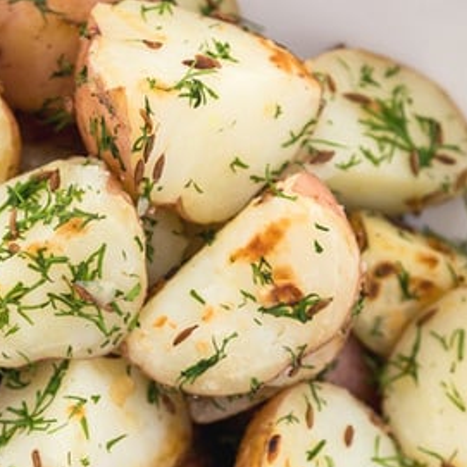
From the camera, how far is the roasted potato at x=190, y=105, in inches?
17.3
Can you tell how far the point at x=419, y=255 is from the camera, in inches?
18.9
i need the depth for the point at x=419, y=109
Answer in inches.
19.3
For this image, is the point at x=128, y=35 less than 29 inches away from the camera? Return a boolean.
True
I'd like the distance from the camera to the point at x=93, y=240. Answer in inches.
17.0
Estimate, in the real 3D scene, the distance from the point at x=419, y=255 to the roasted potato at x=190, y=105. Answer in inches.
2.7
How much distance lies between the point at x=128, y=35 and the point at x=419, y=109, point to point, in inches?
3.1
